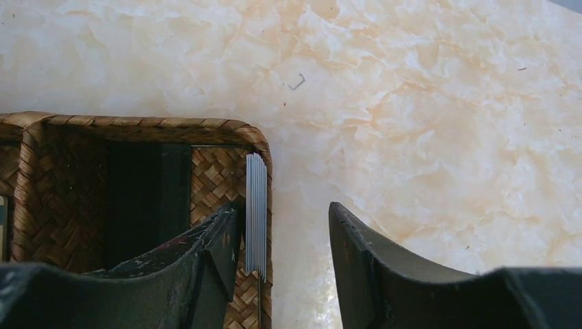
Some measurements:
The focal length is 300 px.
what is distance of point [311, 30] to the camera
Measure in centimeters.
24 centimetres, roughly.

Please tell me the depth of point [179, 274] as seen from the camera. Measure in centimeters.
The depth is 7 centimetres.

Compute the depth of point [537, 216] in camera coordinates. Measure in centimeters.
Its depth is about 26 centimetres.

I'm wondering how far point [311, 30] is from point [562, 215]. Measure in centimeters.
About 28 centimetres apart.

